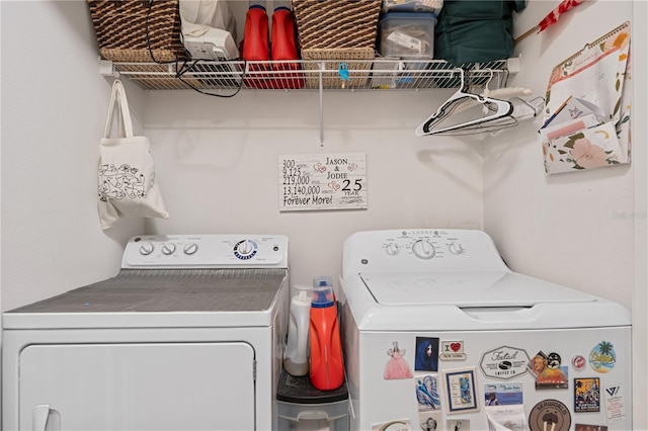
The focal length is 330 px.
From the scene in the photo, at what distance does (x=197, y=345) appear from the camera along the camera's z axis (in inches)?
33.3

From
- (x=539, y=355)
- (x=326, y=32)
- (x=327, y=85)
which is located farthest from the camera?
(x=327, y=85)

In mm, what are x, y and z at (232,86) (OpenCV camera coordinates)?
(-453, -638, 1646)

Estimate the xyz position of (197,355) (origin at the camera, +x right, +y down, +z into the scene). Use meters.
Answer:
(-0.32, 0.36, 0.84)

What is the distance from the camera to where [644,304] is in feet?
2.69

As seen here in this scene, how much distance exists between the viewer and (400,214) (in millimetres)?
1726

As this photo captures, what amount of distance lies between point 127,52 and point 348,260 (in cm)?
122

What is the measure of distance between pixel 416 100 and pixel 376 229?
692 millimetres

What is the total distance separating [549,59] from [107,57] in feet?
5.51

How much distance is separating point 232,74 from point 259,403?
4.23 ft

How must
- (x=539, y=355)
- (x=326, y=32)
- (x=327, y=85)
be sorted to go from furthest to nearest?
(x=327, y=85) > (x=326, y=32) > (x=539, y=355)

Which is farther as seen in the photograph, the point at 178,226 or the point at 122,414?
the point at 178,226

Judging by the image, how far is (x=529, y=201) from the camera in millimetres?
1354

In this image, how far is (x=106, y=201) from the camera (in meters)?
1.30

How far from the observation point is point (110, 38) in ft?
4.23

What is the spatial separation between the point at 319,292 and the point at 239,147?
3.02 feet

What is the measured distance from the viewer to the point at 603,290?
971 millimetres

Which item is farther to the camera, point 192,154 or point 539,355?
point 192,154

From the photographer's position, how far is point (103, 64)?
1334 millimetres

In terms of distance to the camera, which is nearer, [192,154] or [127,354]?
[127,354]

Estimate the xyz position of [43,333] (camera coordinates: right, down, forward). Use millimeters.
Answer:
(-706, 296, 836)

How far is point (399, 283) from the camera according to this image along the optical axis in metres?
1.16

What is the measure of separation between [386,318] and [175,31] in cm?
133
